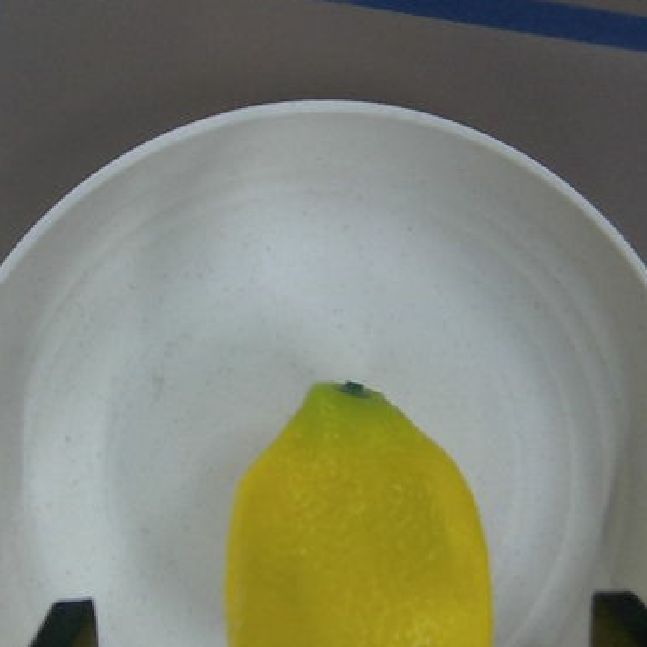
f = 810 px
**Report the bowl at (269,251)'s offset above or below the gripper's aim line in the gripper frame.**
70 millimetres up

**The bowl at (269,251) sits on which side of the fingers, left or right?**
left

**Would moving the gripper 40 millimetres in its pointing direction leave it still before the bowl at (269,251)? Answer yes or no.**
yes

